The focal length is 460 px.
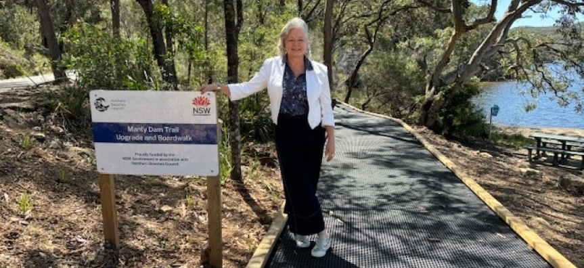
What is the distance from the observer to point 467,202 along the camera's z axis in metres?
4.84

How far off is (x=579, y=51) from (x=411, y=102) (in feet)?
28.2

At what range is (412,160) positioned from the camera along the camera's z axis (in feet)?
23.0

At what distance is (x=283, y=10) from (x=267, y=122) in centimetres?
950

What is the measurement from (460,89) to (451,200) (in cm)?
982

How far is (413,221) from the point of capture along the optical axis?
4234 mm

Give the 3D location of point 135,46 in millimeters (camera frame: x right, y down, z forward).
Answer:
(-1918, -1075, 5602)

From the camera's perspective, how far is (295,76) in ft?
10.3

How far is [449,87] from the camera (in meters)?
13.7

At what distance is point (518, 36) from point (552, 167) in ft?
15.2

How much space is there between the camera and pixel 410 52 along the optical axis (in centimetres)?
2373

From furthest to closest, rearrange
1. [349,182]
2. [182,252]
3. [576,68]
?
[576,68]
[349,182]
[182,252]

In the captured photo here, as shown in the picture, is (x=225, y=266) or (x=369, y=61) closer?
(x=225, y=266)

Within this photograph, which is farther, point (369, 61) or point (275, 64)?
point (369, 61)

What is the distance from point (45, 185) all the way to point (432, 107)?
1210cm

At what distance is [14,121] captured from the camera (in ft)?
15.8

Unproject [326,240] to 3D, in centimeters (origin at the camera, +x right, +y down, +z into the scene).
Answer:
(26, 81, 348)

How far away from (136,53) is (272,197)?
2357 millimetres

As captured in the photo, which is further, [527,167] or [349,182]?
[527,167]

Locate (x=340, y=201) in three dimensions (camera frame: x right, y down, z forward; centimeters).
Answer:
(51, 71, 479)

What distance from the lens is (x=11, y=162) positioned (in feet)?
13.2

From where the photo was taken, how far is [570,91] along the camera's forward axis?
1579 cm

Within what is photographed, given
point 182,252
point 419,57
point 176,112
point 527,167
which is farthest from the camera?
point 419,57
